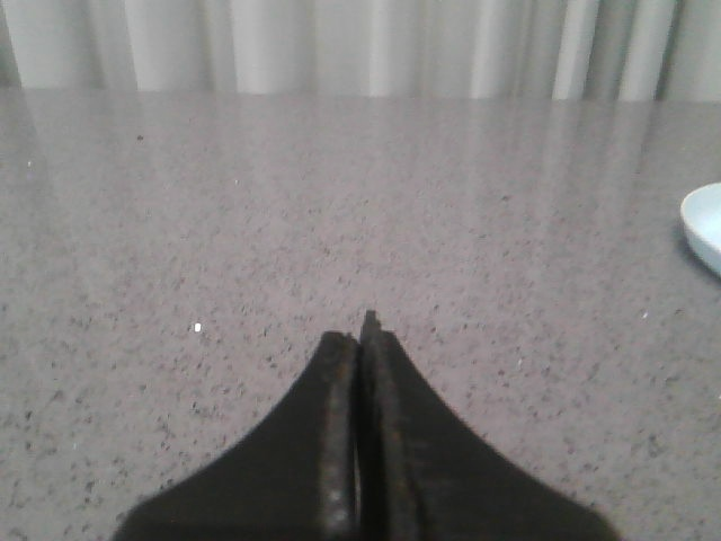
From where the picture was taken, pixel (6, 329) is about 10.6 inches away.
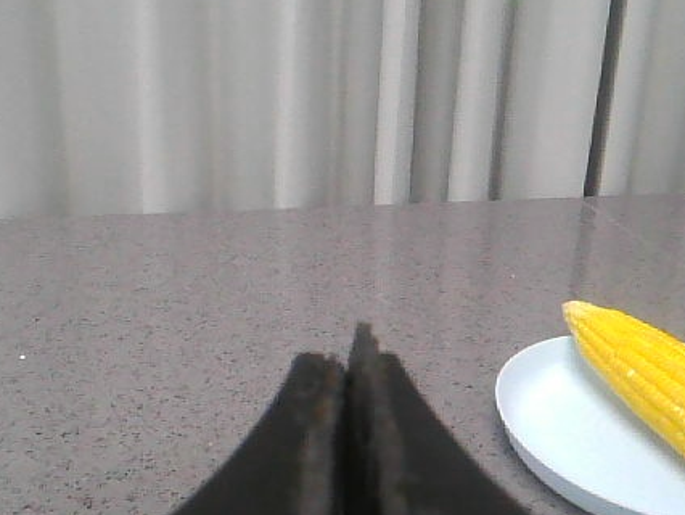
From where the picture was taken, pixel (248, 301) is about 23.9 inches away.
